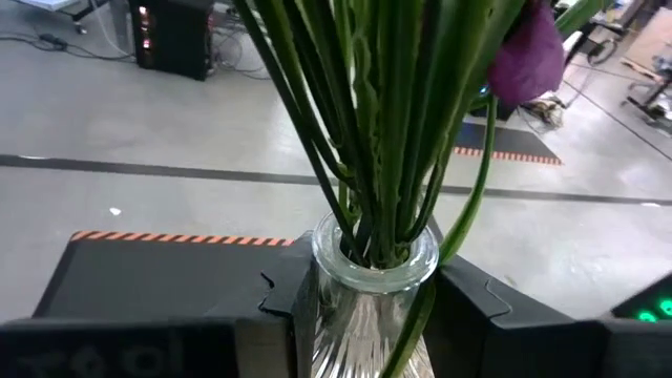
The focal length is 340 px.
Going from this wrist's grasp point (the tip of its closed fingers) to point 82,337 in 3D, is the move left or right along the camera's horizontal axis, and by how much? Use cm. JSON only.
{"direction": "left", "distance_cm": 3.6}

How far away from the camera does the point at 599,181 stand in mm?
2878

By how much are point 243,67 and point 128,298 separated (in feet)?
6.795

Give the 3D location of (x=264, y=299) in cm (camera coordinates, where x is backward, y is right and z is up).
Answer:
(-6.5, -1.4, -2.1)

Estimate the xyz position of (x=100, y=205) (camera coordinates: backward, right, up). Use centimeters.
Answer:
(-150.5, -106.5, -6.1)

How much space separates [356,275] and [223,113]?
7.742ft

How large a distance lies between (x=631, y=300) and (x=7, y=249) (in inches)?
108.75

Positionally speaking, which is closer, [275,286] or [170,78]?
[275,286]

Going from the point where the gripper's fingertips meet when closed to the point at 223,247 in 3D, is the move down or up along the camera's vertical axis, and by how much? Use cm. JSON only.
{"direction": "down", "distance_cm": 22.7}

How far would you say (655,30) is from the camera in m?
4.227

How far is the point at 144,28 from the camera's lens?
2.215m

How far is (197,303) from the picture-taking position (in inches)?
50.82

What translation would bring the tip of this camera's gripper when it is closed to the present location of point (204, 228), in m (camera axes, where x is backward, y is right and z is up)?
(-1.449, -0.626, -0.150)

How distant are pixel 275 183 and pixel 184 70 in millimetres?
1234

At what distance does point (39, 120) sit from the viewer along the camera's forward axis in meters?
1.771

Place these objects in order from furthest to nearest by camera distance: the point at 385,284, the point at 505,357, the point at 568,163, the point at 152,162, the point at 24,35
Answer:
the point at 568,163 → the point at 24,35 → the point at 152,162 → the point at 385,284 → the point at 505,357

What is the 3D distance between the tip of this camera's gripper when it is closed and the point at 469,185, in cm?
243.0

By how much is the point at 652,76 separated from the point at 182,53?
559.3cm

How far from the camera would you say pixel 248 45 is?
9.981ft

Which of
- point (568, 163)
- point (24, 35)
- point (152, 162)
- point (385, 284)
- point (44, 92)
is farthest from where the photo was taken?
point (568, 163)

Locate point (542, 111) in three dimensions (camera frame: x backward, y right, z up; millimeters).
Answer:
(-3569, 2162, 846)

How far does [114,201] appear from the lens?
5.067 feet

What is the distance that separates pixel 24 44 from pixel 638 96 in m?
6.450

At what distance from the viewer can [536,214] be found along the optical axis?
2292 mm

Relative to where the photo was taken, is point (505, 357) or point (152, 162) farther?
point (152, 162)

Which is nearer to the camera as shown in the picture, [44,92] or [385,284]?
[385,284]

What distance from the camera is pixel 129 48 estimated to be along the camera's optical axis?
2.444 m
